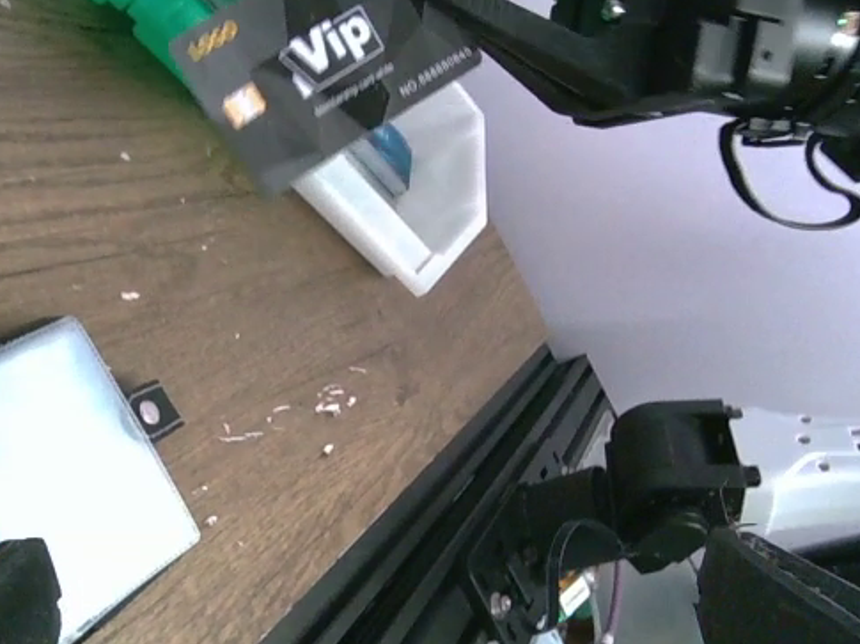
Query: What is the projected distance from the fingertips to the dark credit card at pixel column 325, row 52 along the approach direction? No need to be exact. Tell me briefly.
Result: 0.16 metres or so.
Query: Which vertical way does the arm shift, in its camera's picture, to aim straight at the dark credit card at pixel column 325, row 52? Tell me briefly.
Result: Direction: up.
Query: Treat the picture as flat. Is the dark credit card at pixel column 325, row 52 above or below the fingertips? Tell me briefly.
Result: In the picture, the dark credit card at pixel column 325, row 52 is above the fingertips.
